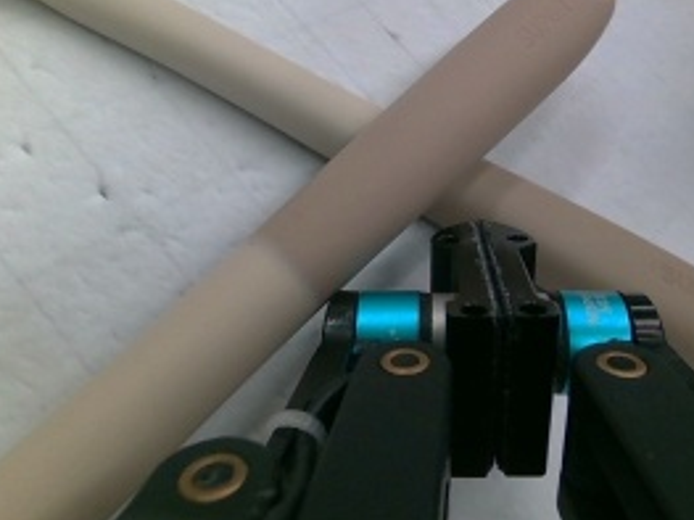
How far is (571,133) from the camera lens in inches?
5.86

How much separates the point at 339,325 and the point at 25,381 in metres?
0.049

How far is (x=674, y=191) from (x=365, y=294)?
0.116m

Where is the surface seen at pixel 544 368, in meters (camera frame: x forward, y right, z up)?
(0.071, 0.026, -0.014)

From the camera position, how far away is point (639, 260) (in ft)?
0.346

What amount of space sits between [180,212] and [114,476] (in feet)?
0.159

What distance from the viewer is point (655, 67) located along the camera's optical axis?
6.90 inches

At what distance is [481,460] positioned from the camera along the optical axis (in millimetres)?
77

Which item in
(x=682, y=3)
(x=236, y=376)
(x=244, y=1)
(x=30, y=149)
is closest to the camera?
(x=236, y=376)

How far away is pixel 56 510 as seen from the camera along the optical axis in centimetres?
7.3

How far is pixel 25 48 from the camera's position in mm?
114

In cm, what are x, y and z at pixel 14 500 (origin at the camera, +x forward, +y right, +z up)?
(7.2, -3.8, -2.8)

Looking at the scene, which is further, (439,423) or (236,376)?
(236,376)

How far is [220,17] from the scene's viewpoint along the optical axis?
131 mm

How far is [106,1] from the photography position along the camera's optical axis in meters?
0.115

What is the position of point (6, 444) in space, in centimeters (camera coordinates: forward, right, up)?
(8.7, -4.7, -2.6)

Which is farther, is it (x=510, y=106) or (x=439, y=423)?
(x=510, y=106)

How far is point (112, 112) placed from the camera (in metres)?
0.113

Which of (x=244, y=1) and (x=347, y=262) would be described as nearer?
(x=347, y=262)

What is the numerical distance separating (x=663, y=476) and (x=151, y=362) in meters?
0.068

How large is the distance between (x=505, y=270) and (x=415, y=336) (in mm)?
17

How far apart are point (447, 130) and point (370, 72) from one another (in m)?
0.038

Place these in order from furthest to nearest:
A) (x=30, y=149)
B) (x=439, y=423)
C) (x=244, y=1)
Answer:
1. (x=244, y=1)
2. (x=30, y=149)
3. (x=439, y=423)
